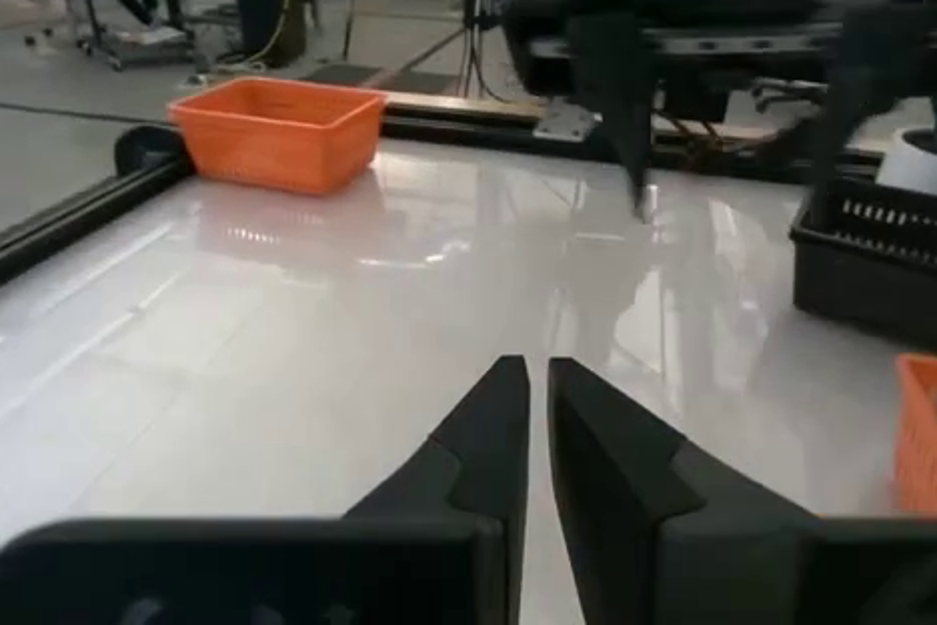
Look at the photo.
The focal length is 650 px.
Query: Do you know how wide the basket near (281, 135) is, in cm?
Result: 19.3 cm
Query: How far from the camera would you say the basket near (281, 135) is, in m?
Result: 0.592 m
